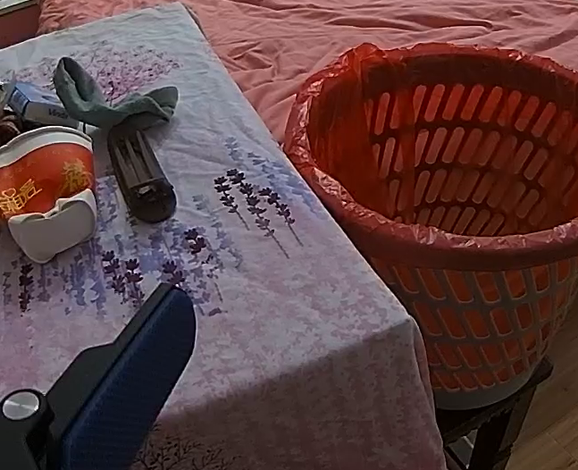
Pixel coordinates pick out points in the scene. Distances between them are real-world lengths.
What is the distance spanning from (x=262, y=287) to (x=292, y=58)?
90.3 centimetres

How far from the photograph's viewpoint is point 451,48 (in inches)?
18.81

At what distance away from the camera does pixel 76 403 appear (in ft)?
0.265

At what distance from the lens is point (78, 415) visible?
0.258 ft

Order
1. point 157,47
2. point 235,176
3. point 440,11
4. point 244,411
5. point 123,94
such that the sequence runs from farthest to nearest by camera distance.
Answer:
point 440,11 → point 157,47 → point 123,94 → point 235,176 → point 244,411

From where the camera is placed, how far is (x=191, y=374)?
0.802 feet

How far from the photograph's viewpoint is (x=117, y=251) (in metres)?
0.313

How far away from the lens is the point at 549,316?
375mm

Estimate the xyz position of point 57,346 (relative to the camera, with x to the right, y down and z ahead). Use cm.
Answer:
(-12.1, 6.0, 26.4)

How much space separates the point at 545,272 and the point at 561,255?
0.026m

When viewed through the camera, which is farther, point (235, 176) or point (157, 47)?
point (157, 47)

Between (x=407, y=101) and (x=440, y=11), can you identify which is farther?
(x=440, y=11)

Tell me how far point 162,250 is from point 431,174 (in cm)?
33.5

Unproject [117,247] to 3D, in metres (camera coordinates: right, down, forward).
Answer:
(-0.101, 0.010, 0.315)

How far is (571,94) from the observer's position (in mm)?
424

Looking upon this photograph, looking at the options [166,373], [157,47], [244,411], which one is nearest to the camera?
[166,373]

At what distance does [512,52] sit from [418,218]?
0.670 feet

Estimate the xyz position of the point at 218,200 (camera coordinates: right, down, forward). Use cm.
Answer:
(-4.3, -2.0, 33.6)

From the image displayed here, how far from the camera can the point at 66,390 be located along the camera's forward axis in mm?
83

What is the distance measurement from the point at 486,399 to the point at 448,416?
0.041 metres

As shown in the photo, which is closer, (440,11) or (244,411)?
(244,411)

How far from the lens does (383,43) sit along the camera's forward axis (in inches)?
43.79

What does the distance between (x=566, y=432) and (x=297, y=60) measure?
35.26 inches
